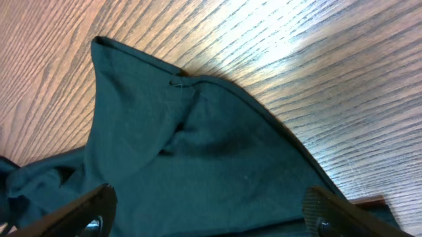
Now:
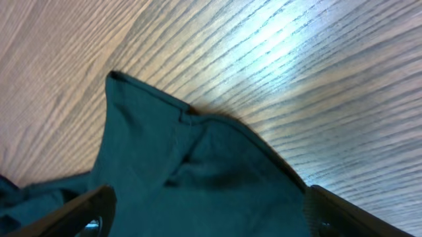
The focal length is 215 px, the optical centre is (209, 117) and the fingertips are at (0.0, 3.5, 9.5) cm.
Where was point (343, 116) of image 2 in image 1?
[347, 72]
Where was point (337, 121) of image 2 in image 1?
[340, 77]
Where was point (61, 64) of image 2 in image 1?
[44, 33]
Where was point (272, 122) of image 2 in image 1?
[270, 83]
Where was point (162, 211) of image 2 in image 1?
[158, 181]
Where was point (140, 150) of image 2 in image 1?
[133, 121]
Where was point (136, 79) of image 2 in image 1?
[124, 43]
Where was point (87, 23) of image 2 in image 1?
out of view
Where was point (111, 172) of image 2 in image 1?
[106, 146]
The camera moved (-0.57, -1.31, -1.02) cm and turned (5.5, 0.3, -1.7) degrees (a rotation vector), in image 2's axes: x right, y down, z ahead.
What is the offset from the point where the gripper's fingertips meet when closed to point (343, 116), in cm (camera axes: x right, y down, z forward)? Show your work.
Same point in image 1: (347, 72)
Lens distortion: small
Without the rotation = (347, 72) rotated by (-5.5, -0.3, 1.7) degrees = (344, 97)
Shift in y = 97 - 116 = -19 px
Pixels from centre = 97 - 117 = -20 px
Depth = (focal length * move down - pixels from centre * move ahead) / shift = (215 * (-1.31) - (-20) * (-1.02)) / (-19) = (-281.65 - 20.4) / (-19) = -302.05 / (-19) = 15.9 cm
Right of the camera: about 10.1 cm
Down from the camera: about -0.1 cm
Offset = (right, down, depth) - fingertips = (10.1, -0.1, 15.9) - (0.0, 3.5, 9.5) = (10.1, -3.6, 6.4) cm
Would closing now pinch that exact spot? no
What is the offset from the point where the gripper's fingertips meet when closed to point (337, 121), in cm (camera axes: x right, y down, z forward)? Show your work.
Same point in image 1: (340, 77)
Lens distortion: small
Without the rotation = (340, 77) rotated by (-5.5, -0.3, 1.7) degrees = (338, 102)
Shift in y = 102 - 121 = -19 px
Pixels from centre = 102 - 117 = -15 px
Depth = (focal length * move down - pixels from centre * move ahead) / shift = (215 * (-1.31) - (-15) * (-1.02)) / (-19) = (-281.65 - 15.3) / (-19) = -296.95 / (-19) = 15.6 cm
Right of the camera: about 9.5 cm
Down from the camera: about 0.3 cm
Offset = (right, down, depth) - fingertips = (9.5, 0.3, 15.6) - (0.0, 3.5, 9.5) = (9.5, -3.2, 6.1) cm
Would closing now pinch that exact spot? no
